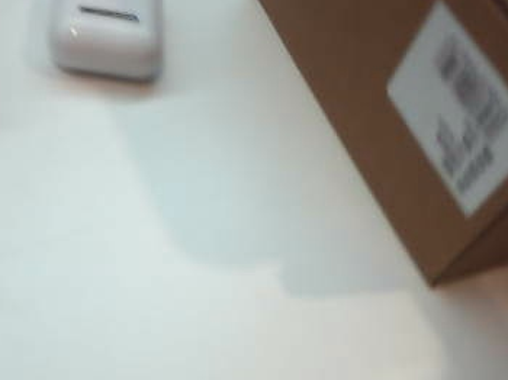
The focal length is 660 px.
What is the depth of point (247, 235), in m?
0.232
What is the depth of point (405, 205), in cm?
23.7
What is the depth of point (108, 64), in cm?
24.3
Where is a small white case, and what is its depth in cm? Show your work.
Location: (105, 29)
Edge pixels: (52, 11), (162, 26)
Apparent span = sqrt((162 - 52)^2 + (26 - 11)^2) = 111 px
Actual span: about 3.9 cm
Depth = focal length * actual span / apparent span = 660 * 3.9 / 111 = 23.2 cm
